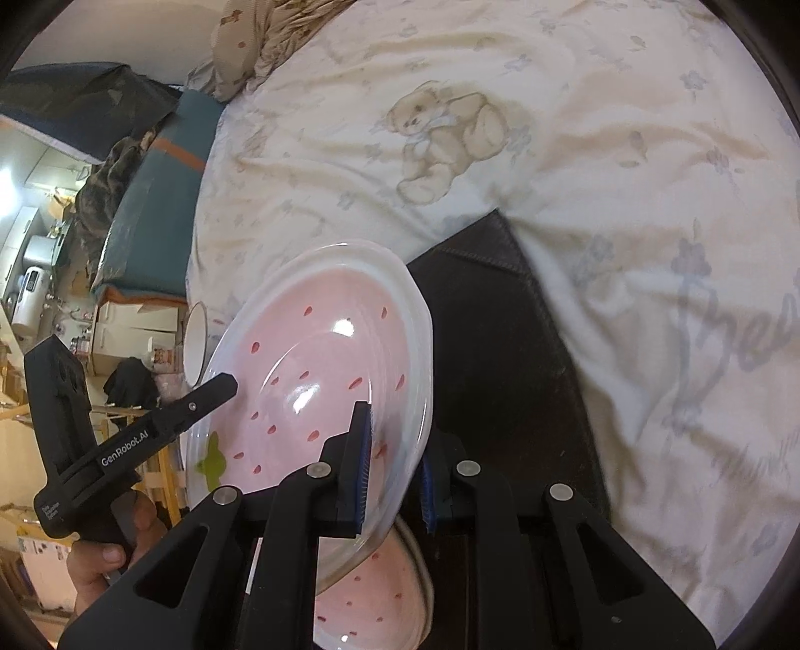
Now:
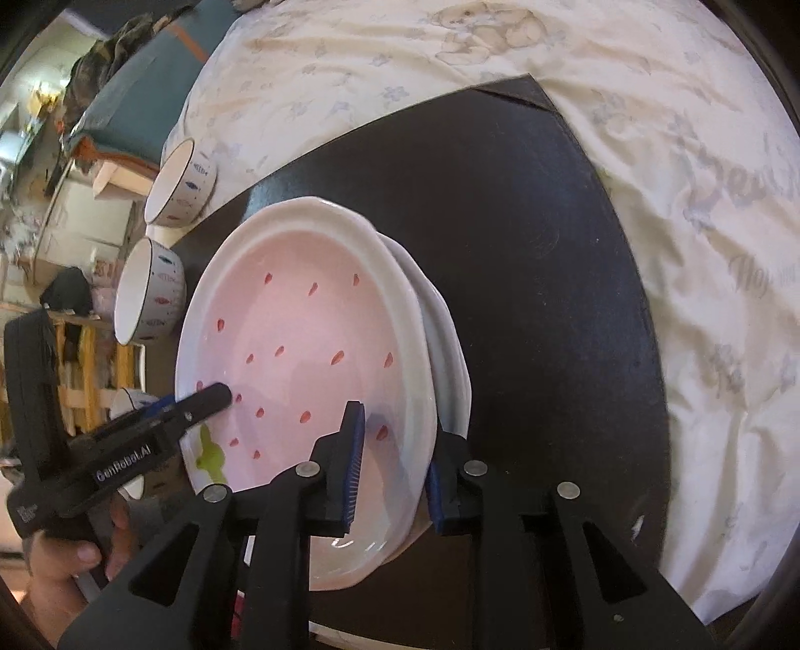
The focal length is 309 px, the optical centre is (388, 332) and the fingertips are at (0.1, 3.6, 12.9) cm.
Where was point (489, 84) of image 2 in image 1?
[454, 239]
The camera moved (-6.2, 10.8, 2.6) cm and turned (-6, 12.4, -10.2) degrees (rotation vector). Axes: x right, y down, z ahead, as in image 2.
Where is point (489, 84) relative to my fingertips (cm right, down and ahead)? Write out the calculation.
Match in image 1: (454, 239)
Lens distortion: too large to triangulate
Depth by eye ≈ 16.4 cm
Right of the camera ≈ 7.5 cm
Down from the camera ≈ -18.3 cm
From the fingertips = (right, down, depth) − fingertips = (7.5, -18.3, 16.4) − (0.1, 3.6, 12.9) = (7.4, -21.9, 3.5) cm
Between the fingers? no
